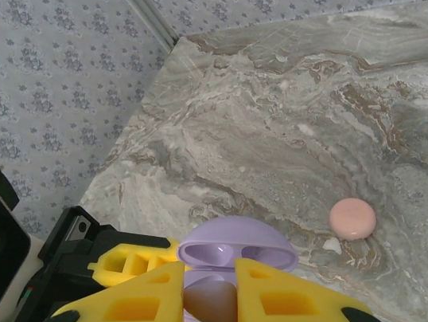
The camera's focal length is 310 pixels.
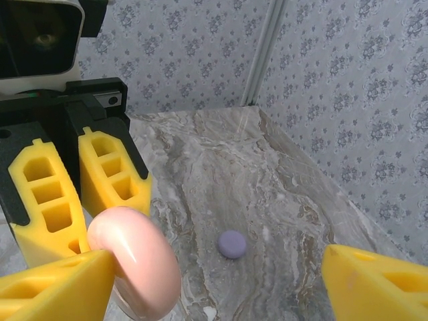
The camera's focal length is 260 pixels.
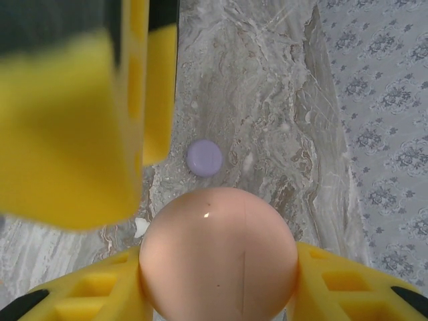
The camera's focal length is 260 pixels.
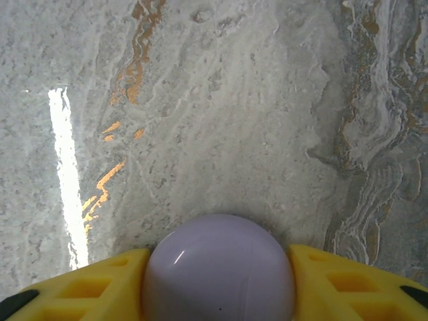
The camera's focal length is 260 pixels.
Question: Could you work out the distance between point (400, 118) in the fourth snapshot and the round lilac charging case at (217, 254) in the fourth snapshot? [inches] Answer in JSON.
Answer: {"result_in": 3}

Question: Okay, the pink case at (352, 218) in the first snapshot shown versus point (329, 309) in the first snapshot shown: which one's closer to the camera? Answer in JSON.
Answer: {"result": "point (329, 309) in the first snapshot shown"}

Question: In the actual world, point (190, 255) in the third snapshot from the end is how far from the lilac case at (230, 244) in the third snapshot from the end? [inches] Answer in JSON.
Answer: {"result_in": 3}

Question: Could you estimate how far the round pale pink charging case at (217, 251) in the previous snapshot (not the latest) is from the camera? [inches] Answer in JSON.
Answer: {"result_in": 3}

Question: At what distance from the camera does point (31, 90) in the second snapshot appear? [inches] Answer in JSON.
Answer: {"result_in": 5}

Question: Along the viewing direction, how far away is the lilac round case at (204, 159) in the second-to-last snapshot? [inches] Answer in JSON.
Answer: {"result_in": 13}

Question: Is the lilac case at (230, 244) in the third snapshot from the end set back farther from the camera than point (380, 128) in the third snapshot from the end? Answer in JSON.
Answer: {"result": false}

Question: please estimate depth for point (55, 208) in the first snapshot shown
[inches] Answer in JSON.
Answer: {"result_in": 27}

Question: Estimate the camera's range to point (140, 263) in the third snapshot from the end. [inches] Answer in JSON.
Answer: {"result_in": 3}

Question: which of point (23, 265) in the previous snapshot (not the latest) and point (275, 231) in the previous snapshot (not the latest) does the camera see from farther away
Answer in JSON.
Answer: {"result": "point (23, 265) in the previous snapshot (not the latest)"}

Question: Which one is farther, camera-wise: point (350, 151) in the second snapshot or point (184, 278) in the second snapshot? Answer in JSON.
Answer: {"result": "point (350, 151) in the second snapshot"}

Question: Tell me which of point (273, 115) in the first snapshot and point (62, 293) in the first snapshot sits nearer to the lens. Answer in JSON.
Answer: {"result": "point (62, 293) in the first snapshot"}

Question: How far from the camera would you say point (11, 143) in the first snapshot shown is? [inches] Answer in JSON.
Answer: {"result_in": 24}

